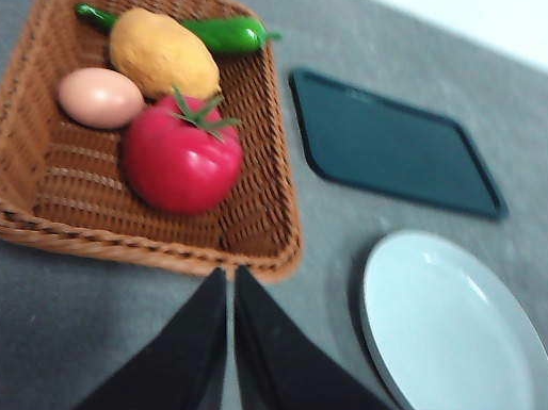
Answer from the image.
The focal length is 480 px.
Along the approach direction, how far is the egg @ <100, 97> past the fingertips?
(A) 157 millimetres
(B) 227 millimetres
B
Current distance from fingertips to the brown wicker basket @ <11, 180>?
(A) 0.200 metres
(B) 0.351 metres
A
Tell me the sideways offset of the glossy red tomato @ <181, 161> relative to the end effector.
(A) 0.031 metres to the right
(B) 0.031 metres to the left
B
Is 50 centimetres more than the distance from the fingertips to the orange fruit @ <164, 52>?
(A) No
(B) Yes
B
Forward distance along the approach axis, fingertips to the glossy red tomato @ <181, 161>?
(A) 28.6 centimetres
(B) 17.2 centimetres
B
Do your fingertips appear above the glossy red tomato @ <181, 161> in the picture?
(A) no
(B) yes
A
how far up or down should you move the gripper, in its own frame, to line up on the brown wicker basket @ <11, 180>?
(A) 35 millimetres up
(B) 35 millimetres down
B
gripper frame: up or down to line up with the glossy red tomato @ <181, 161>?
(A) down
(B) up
A
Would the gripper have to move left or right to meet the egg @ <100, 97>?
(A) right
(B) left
B
